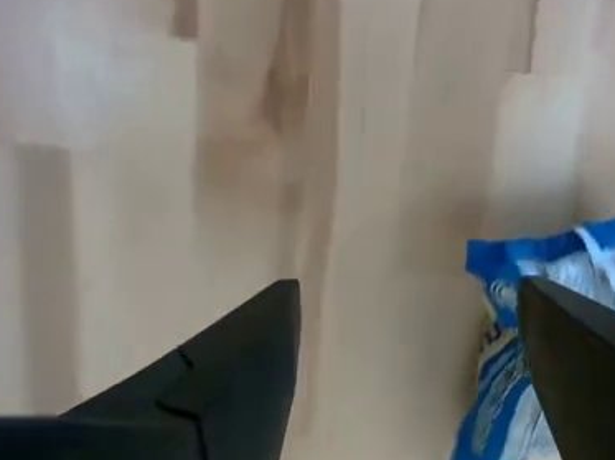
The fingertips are 12.8 cm off the table.
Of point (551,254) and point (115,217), point (115,217) is lower.
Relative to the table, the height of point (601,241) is 4.7 cm.
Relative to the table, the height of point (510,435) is 4.4 cm.
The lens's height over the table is 22.2 cm.
